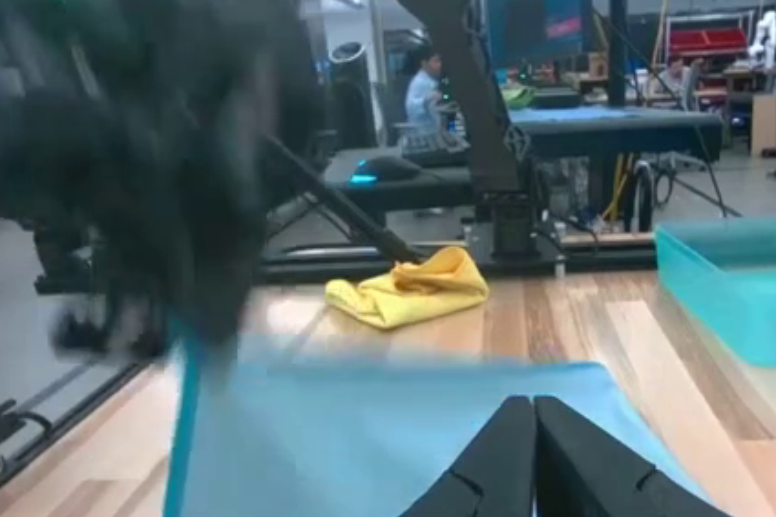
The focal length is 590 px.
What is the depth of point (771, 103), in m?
4.406
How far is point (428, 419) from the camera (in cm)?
43.9
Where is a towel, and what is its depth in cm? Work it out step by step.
Location: (428, 291)
Edges: (343, 311), (476, 272)
Size in pixels = √((476 - 343)² + (311 - 272)²) = 139 px
Real size ≈ 15.0 cm
Depth = focal length × real size / size in pixels = 590 × 15.0 / 139 = 63.7 cm
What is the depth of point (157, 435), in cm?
44.1
